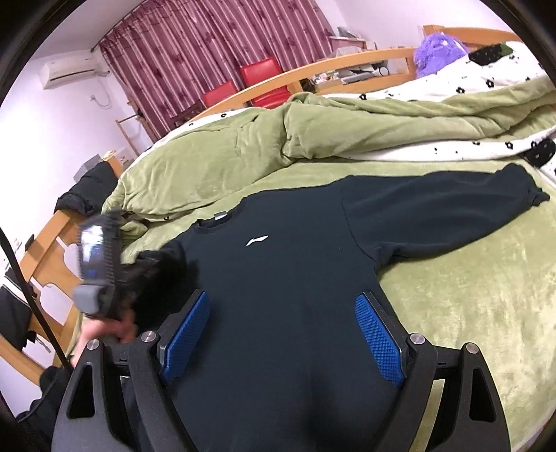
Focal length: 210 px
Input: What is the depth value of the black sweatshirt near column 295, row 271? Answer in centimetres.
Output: 32.2 centimetres.
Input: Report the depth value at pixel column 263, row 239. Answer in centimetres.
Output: 40.9 centimetres.
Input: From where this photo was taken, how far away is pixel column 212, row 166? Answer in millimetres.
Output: 649 millimetres.
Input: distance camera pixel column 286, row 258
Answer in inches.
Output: 13.7 inches.
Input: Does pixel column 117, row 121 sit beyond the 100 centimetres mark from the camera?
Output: Yes.
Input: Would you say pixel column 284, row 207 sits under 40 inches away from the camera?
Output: Yes.
